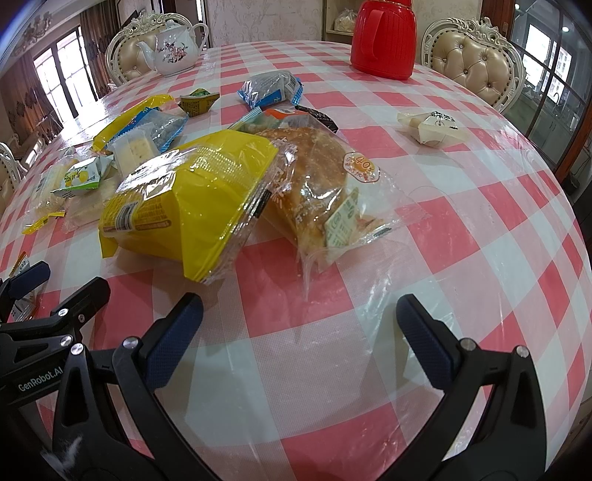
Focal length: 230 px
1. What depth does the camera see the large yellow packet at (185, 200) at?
0.071m.
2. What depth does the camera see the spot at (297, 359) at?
0.097m.
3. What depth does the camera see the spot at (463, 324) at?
0.101m.
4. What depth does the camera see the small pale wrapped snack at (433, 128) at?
0.172m.
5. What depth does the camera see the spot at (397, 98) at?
0.281m.
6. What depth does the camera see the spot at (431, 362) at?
0.066m.
